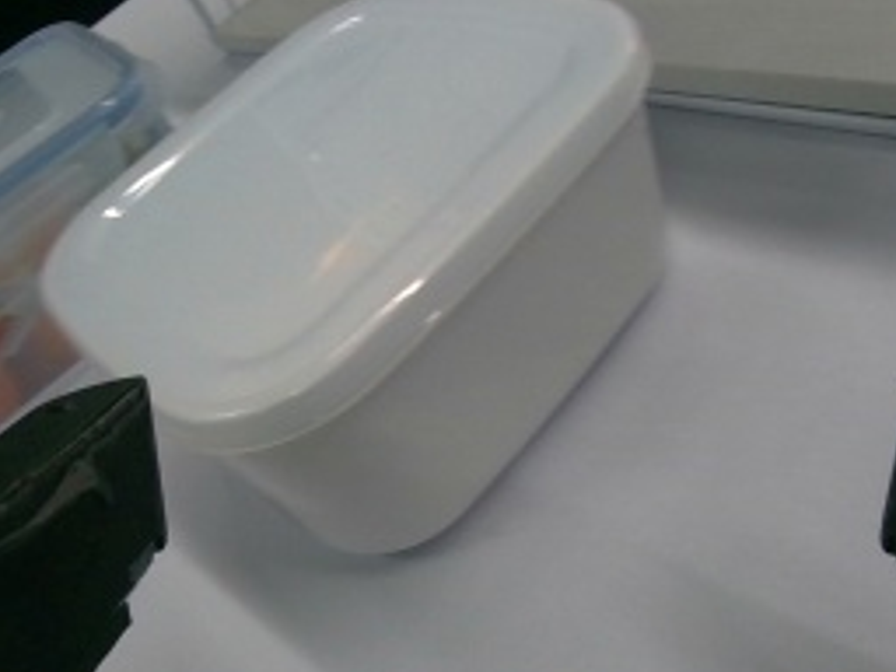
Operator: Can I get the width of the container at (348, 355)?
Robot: approx. 120mm
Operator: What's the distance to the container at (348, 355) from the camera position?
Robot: approx. 125mm
